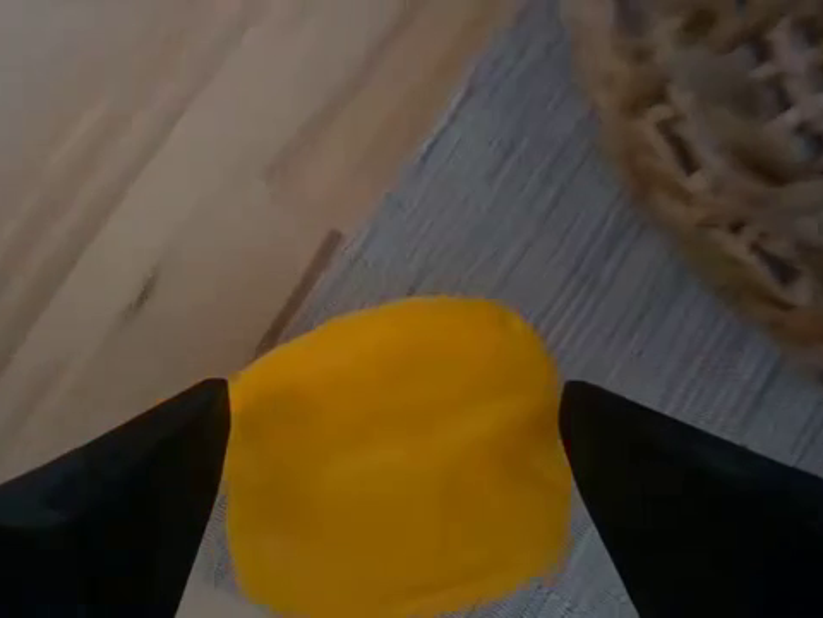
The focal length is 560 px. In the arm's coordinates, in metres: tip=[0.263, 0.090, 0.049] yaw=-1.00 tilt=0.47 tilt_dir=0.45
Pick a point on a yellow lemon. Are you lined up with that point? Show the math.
Yellow lemon: at (395, 455)
Going straight down, the gripper lands at: (390, 404)
Gap right in the picture ≈ 0.000 m
Gap up in the picture ≈ -0.012 m
Picture right, in the arm's axes = (cos(yaw), sin(yaw)) = (cos(-1.00), sin(-1.00)) = (0.540, -0.841)
Picture up, in the arm's axes = (-sin(yaw), cos(yaw)) = (0.841, 0.540)
Move = gap right * picture right + gap up * picture up = 0.000 * (0.540, -0.841) + (-0.012) * (0.841, 0.540) = (-0.010, -0.006) m
Target = tip + move = (0.263, 0.090) + (-0.010, -0.006) = (0.253, 0.084) m
Length of the move = sqrt((-0.010)^2 + (-0.006)^2) = 0.012 m
Lined up (within 0.02 m)? 0.012 < 0.02, so yes
